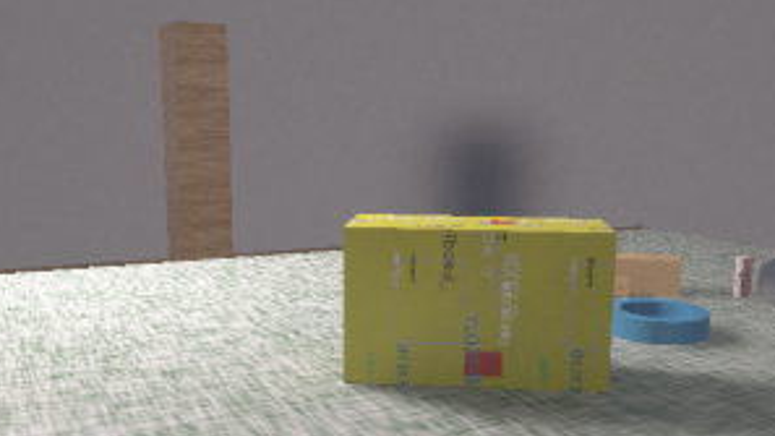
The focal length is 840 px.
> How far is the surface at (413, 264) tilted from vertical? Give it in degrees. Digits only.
0
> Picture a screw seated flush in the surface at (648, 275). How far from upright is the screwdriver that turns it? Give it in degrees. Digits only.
90
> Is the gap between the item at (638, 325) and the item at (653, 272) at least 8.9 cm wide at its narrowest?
Yep.
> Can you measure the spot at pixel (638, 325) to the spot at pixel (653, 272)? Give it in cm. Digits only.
24.1
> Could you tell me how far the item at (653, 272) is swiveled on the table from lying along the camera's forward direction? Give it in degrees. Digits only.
73
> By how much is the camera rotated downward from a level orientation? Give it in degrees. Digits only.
7
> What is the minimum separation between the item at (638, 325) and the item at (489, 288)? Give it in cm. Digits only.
9.1
